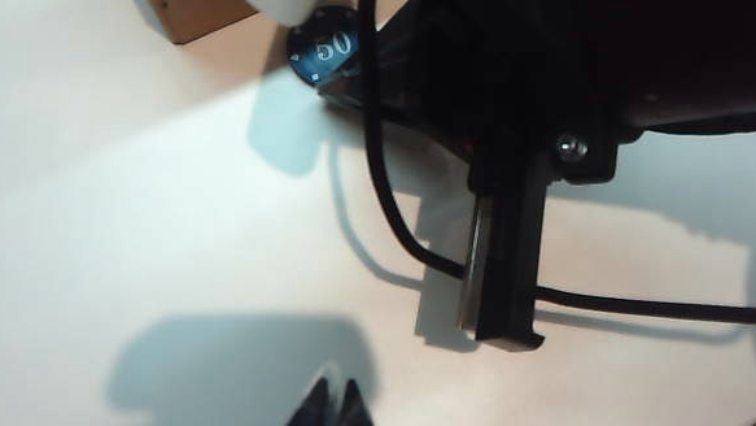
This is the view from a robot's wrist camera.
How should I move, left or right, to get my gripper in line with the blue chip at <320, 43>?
left
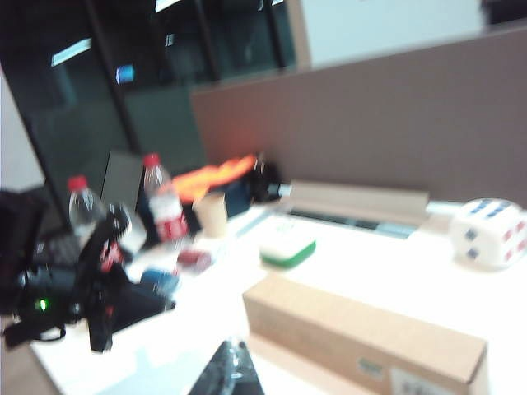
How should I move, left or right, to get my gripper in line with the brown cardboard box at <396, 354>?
right
